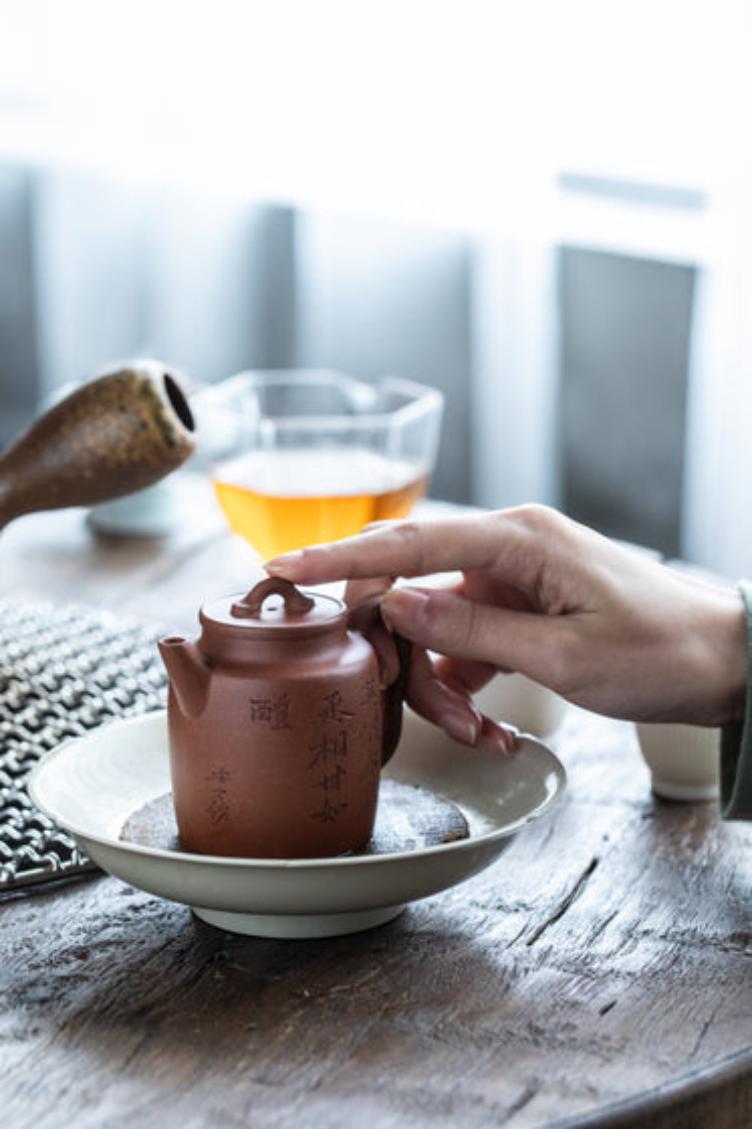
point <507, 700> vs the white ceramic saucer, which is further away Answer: point <507, 700>
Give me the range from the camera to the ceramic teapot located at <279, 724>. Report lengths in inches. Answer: 29.1
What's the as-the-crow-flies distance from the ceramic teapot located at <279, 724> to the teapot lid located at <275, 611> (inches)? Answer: 1.7
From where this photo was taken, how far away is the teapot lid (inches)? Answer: 30.0
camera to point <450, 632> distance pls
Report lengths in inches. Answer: 31.8
